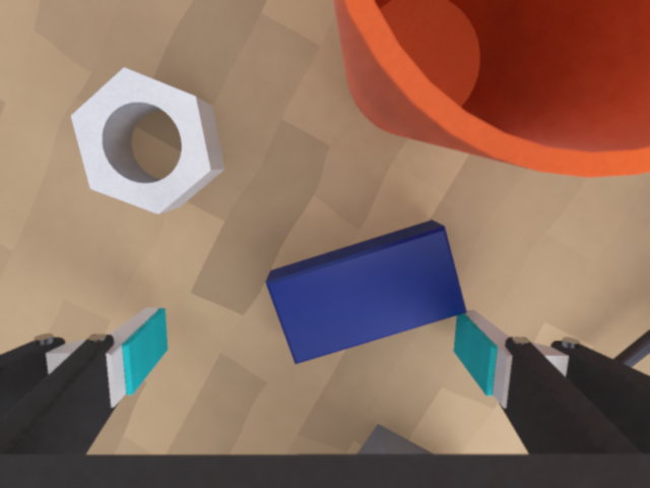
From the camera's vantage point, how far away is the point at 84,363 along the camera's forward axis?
0.101 m

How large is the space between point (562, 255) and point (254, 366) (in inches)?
5.05

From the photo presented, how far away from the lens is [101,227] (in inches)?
5.89

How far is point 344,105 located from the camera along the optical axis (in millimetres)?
143

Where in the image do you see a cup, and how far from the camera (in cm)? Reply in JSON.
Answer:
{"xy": [507, 78], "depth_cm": 11.8}

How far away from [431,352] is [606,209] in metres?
0.086

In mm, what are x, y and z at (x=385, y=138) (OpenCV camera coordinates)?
(22, -38, 145)

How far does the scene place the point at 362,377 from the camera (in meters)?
0.164

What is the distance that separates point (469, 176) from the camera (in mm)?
148

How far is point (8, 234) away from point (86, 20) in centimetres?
8.2

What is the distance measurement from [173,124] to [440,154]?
96 mm

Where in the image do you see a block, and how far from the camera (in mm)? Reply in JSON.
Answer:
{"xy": [367, 291], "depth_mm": 138}

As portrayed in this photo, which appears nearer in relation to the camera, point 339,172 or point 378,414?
point 339,172

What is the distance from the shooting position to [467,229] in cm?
15.2

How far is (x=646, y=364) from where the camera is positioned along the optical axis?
0.542 feet

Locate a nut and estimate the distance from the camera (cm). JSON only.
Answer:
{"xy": [114, 134], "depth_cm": 13.1}

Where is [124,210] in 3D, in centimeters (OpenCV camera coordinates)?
(-7.4, -1.2, 14.9)

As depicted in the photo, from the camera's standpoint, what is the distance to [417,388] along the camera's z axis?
6.52 inches
